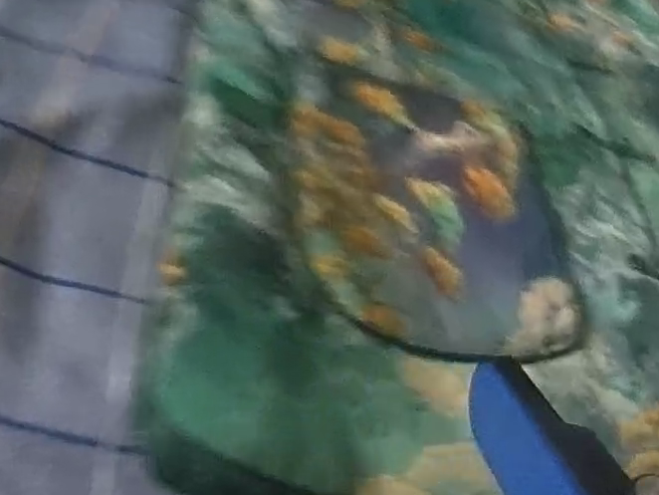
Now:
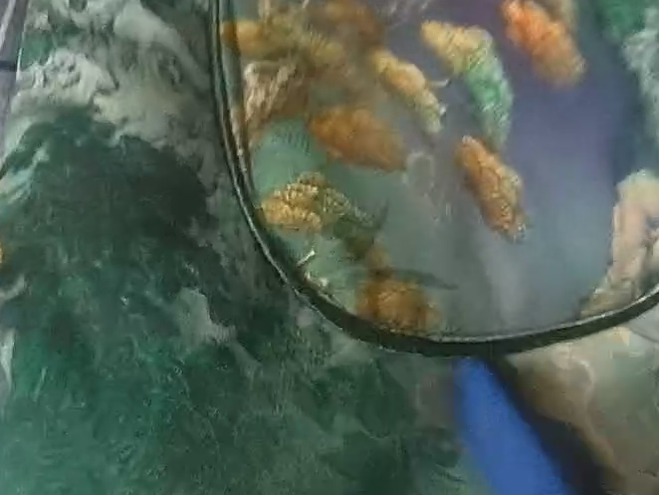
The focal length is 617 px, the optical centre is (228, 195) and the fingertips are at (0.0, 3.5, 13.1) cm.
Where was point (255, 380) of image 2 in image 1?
[304, 341]
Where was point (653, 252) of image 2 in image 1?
[553, 325]
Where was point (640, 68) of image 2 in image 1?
[565, 211]
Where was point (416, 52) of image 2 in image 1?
[403, 196]
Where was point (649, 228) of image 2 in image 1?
[551, 311]
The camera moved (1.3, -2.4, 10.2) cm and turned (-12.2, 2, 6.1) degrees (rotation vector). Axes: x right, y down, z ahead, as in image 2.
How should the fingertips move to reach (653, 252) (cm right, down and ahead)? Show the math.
In image 1: (553, 325)
Lens distortion: too large to triangulate
Depth ~ 14.0 cm
Right of the camera ~ 11.7 cm
Down from the camera ~ 1.6 cm
Offset = (right, down, depth) - fingertips = (11.7, 1.6, 14.0) - (0.0, 3.5, 13.1) = (11.7, -1.9, 0.9) cm
Between the fingers? no
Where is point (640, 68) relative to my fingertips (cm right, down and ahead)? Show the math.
In image 1: (565, 211)
Lens distortion: too large to triangulate
Depth ~ 18.0 cm
Right of the camera ~ 14.7 cm
Down from the camera ~ -4.5 cm
Offset = (right, down, depth) - fingertips = (14.7, -4.5, 18.0) - (0.0, 3.5, 13.1) = (14.7, -8.0, 4.9) cm
Between the fingers? no
